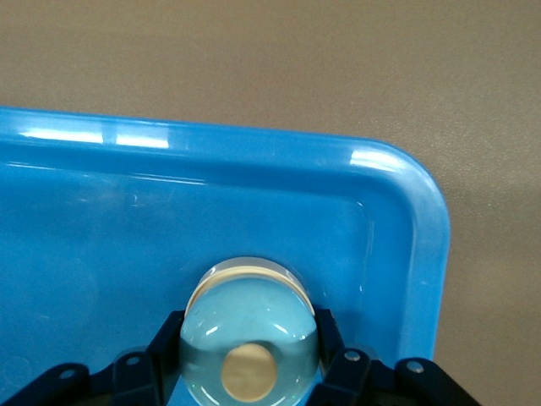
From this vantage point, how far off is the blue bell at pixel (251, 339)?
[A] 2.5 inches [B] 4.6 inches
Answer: B
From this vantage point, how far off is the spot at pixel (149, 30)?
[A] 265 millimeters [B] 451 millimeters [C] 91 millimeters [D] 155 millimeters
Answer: D
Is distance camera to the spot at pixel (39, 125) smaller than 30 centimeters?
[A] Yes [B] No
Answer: A
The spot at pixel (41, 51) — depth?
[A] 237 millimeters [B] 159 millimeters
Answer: B
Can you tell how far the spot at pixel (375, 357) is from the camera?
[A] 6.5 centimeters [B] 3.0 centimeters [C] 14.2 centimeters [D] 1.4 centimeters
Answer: C
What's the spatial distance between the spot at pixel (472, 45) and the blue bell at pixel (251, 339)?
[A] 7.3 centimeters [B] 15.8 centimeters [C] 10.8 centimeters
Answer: B
